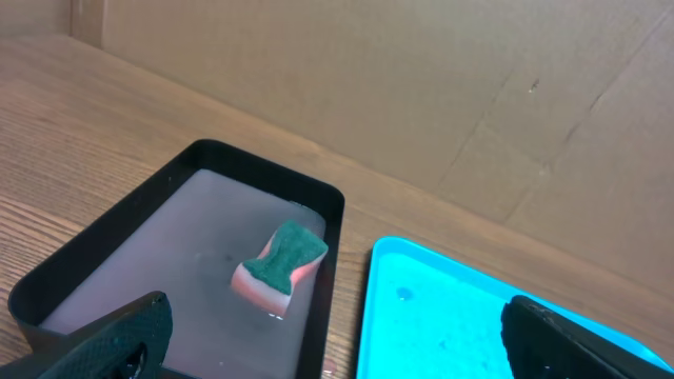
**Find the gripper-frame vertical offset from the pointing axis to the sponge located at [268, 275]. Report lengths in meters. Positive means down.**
0.118

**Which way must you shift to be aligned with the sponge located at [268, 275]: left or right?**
left

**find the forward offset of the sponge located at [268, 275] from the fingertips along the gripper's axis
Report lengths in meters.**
0.155

